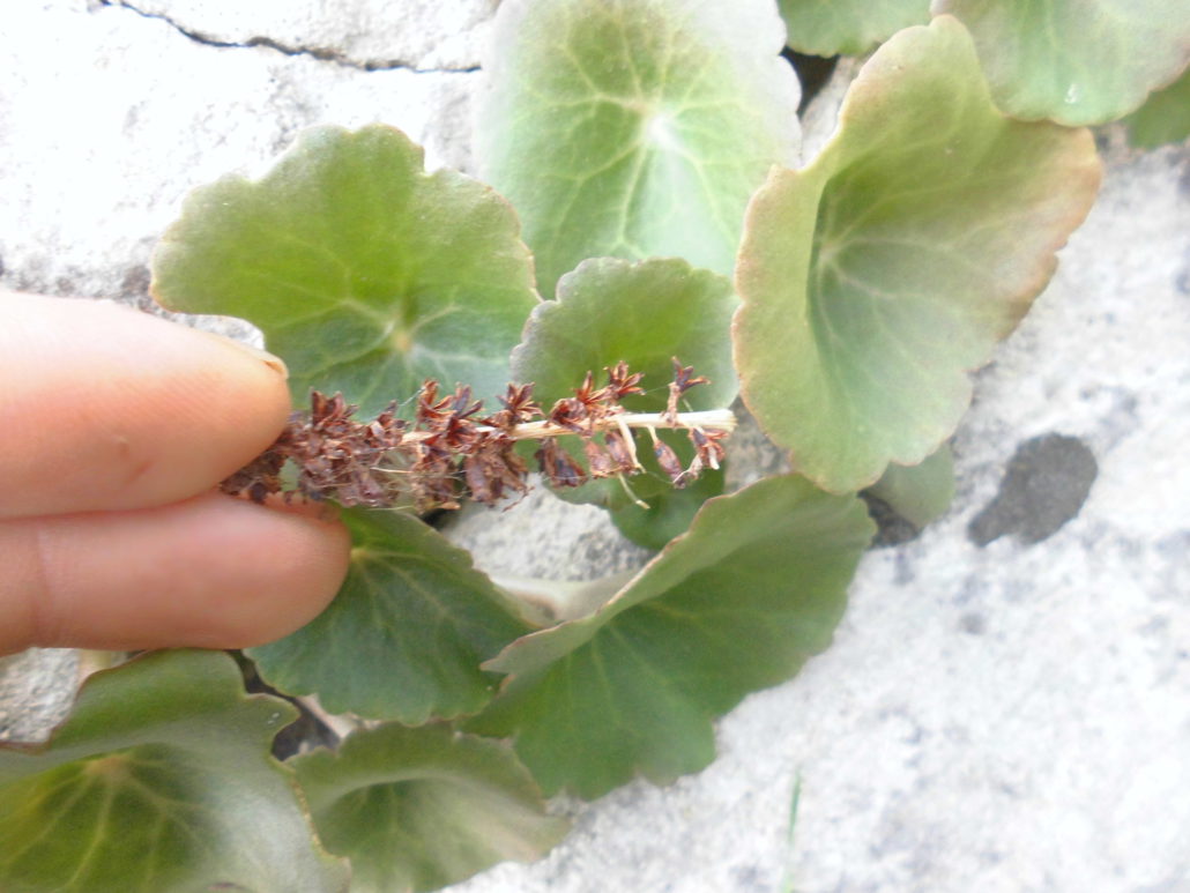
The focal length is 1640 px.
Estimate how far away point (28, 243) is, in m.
0.217
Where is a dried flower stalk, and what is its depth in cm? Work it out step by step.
Location: (477, 444)
Endpoints: (221, 488), (735, 419)
Apparent span = sqrt((735 - 221)**2 + (488 - 419)**2) = 519 px
True span ~ 5.5 cm
Distance from the camera = focal length * true span / apparent span = 1640 * 5.5 / 519 = 17.4 cm
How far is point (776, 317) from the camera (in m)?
0.178
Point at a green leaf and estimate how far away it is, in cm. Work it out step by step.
Location: (899, 260)
Endpoints: (795, 467), (974, 49)
Apparent span = sqrt((974 - 795)**2 + (467 - 49)**2) = 455 px
True span ~ 5.4 cm
Distance from the camera = focal length * true span / apparent span = 1640 * 5.4 / 455 = 19.5 cm
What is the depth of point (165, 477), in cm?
18.0
